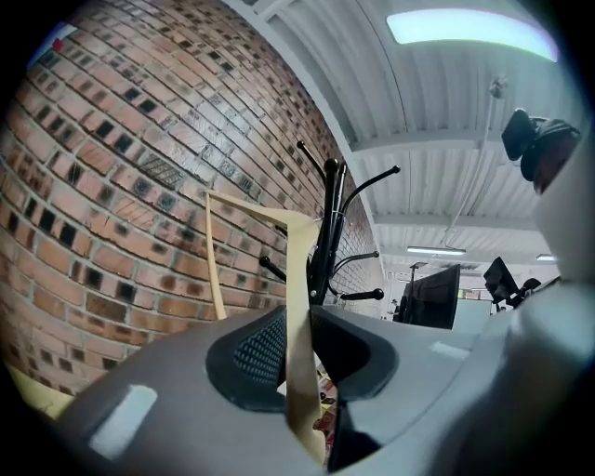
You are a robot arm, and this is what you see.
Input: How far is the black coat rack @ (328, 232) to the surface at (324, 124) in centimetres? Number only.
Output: 104.6
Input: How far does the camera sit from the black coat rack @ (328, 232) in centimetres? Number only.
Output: 25.0
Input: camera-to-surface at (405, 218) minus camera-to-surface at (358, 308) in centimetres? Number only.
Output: 30.7
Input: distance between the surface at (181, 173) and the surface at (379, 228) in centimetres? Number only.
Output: 344.4
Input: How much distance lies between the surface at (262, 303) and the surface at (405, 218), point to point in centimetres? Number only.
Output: 266.5
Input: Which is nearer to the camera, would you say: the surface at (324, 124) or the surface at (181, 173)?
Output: surface at (181, 173)
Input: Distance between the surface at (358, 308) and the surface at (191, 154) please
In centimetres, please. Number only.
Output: 226.8
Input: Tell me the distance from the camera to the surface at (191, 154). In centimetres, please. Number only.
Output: 30.0
